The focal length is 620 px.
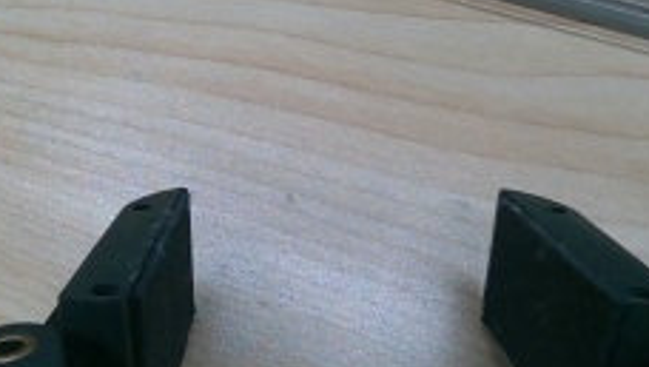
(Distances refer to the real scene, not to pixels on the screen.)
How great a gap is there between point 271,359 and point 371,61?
72 millimetres

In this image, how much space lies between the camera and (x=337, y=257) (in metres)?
0.116

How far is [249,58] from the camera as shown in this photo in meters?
0.141

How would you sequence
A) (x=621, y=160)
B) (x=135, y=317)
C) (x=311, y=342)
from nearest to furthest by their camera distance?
(x=135, y=317), (x=311, y=342), (x=621, y=160)

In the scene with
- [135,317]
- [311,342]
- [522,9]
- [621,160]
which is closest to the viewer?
[135,317]

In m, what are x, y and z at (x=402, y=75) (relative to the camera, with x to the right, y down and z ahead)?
(0.017, -0.024, 0.140)

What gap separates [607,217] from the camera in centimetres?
12.3

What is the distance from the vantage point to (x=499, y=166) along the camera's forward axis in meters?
0.129

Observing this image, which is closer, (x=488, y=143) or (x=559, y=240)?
(x=559, y=240)

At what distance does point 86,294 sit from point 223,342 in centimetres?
4.4

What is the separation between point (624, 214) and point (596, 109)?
2.6cm

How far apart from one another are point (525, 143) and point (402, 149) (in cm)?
2.6

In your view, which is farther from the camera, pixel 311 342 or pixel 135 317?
pixel 311 342

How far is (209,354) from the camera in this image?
10.5cm

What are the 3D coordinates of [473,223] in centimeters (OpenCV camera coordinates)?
(2.9, 0.8, 12.1)

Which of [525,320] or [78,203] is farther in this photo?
[78,203]

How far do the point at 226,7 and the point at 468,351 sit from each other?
96 mm

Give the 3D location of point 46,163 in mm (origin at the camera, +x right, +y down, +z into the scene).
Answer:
(-57, -4, 124)

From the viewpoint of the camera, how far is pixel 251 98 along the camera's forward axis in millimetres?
135

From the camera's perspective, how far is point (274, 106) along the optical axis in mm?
134

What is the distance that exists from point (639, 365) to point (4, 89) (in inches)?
5.13

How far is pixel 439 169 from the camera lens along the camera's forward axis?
128 mm

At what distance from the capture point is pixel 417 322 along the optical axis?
0.360 feet
